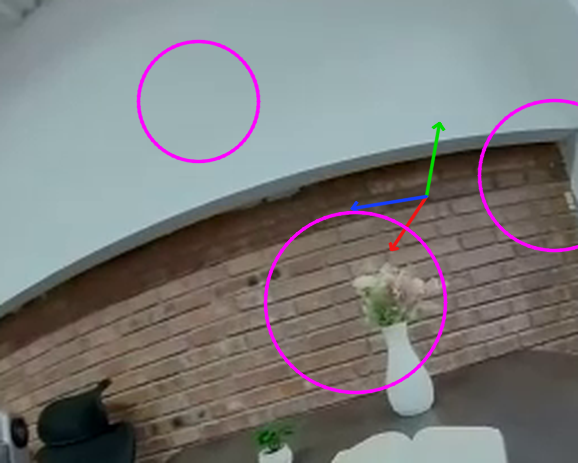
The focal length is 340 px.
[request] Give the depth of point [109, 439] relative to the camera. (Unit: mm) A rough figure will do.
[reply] That's 787 millimetres.
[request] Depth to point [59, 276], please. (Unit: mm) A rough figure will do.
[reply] Its depth is about 1083 millimetres.
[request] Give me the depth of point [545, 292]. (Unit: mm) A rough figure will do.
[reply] The depth is 930 millimetres.
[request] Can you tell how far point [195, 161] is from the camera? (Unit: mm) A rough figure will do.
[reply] I'd say 1057 millimetres.
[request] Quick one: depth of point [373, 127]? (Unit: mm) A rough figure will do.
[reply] About 1015 millimetres from the camera.
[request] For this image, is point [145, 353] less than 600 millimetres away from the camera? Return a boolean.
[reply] False
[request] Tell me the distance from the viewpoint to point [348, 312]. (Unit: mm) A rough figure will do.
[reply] Maybe 1000 millimetres.
